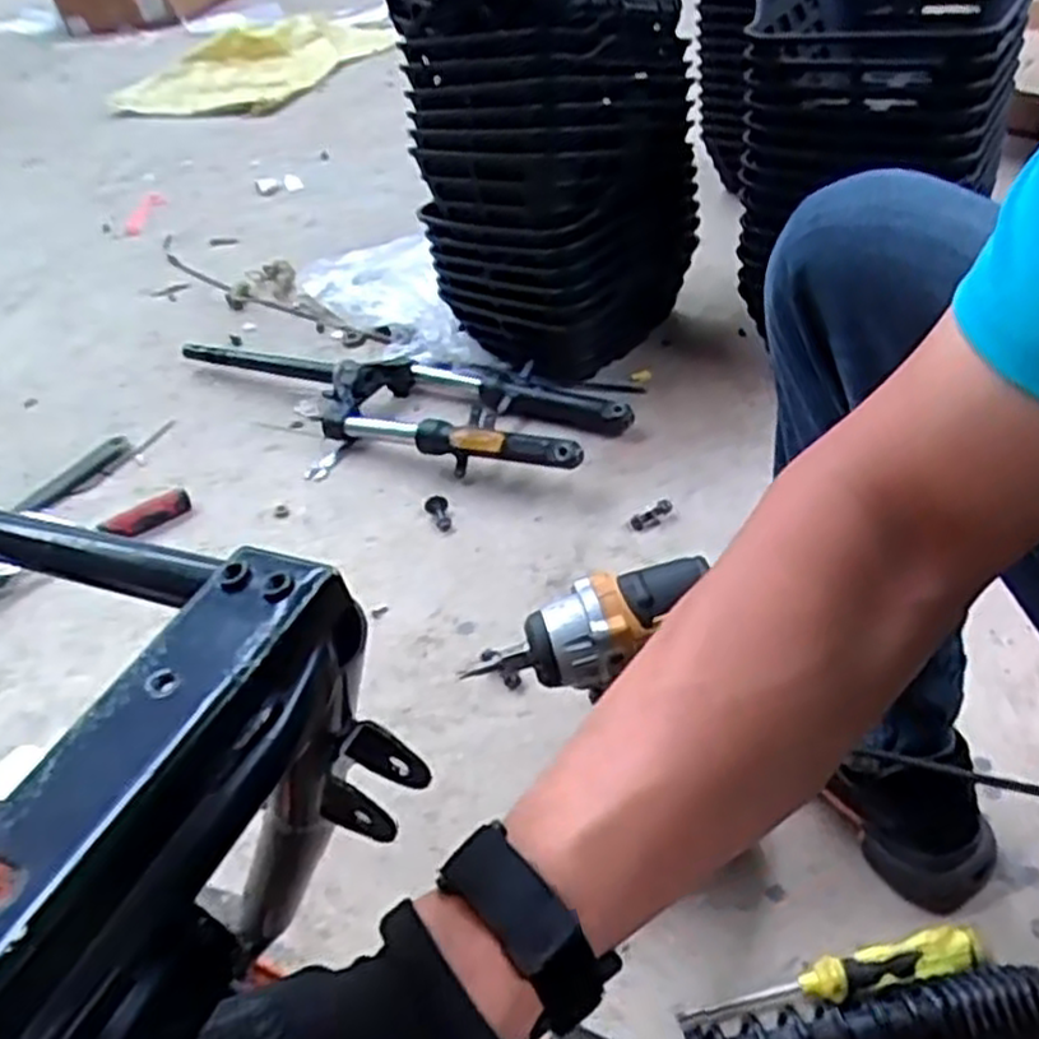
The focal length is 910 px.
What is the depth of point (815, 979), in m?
0.581
